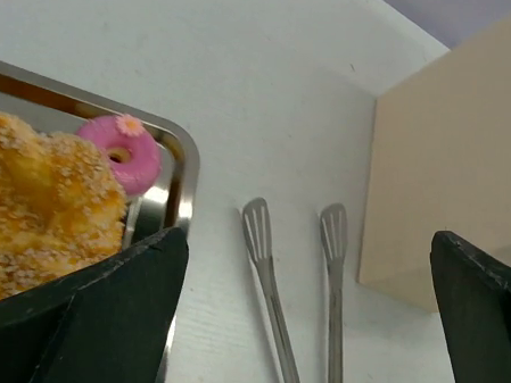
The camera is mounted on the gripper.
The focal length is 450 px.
### How far in front of the end effector tip, along its axis, is the silver tray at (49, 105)?
Approx. 18.6 centimetres

### How much farther forward along the gripper's axis is the pink doughnut than the fingertips?
Approx. 15.8 centimetres

### From the wrist camera, does the silver tray show up left or right of the gripper?
Left

### The gripper needs to line up with the pink doughnut; what side-to-side move does that take?
Left: 14.4 centimetres

